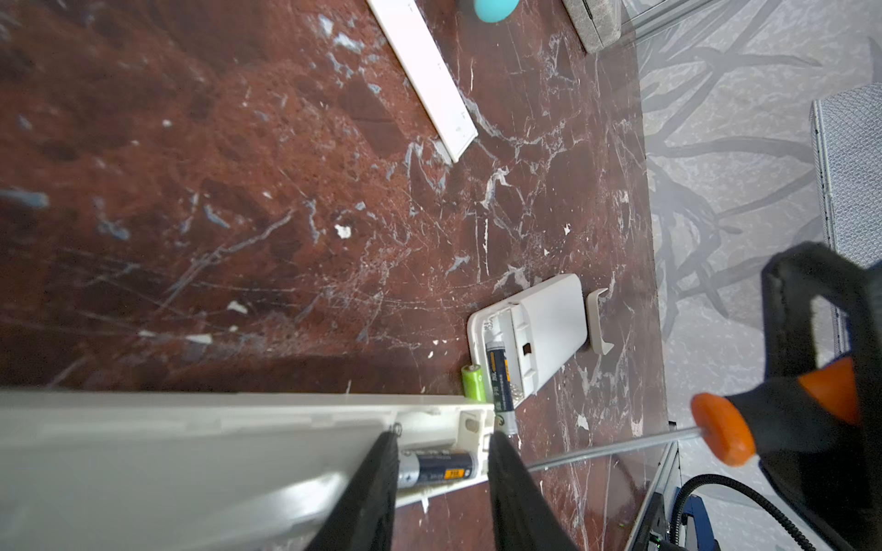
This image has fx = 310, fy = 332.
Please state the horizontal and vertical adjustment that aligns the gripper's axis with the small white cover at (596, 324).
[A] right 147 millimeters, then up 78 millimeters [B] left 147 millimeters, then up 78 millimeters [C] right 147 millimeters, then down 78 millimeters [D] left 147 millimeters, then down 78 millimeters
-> [C]
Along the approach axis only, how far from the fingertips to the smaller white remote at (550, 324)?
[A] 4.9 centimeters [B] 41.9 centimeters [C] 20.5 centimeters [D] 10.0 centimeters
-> [D]
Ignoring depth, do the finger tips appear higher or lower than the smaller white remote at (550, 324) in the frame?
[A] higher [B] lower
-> [B]
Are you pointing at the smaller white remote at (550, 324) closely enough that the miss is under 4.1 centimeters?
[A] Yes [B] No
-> [B]
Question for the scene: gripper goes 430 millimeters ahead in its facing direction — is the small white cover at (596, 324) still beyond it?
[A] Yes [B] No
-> [B]
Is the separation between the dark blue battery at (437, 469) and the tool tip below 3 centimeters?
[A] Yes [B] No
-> [A]
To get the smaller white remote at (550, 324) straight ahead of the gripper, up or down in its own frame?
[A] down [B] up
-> [A]
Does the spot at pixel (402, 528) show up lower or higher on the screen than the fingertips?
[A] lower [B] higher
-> [A]
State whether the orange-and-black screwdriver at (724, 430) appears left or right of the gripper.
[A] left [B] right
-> [B]
